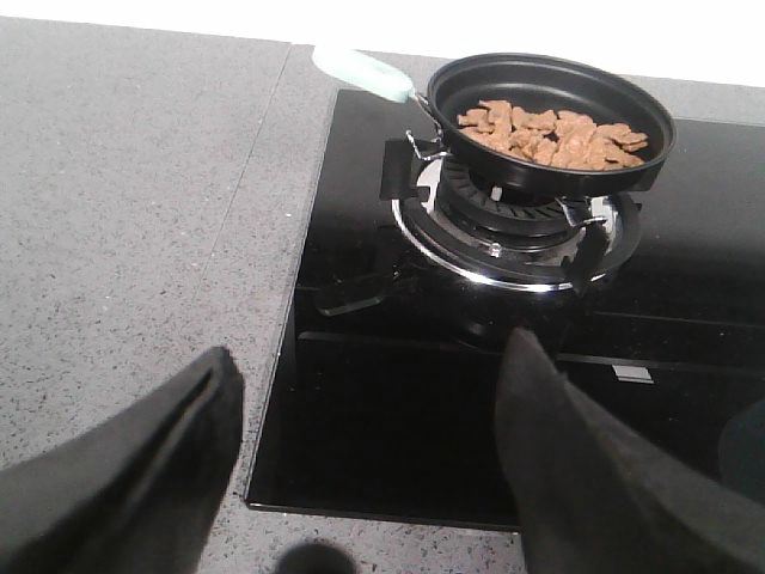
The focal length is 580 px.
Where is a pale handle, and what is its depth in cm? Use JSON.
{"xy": [356, 68], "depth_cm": 35.3}
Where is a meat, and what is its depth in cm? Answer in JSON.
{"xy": [564, 138], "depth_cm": 39.2}
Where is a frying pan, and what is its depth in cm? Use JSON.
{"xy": [538, 83], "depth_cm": 45.7}
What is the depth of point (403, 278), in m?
0.39
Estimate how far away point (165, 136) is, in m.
0.50
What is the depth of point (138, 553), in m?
0.08
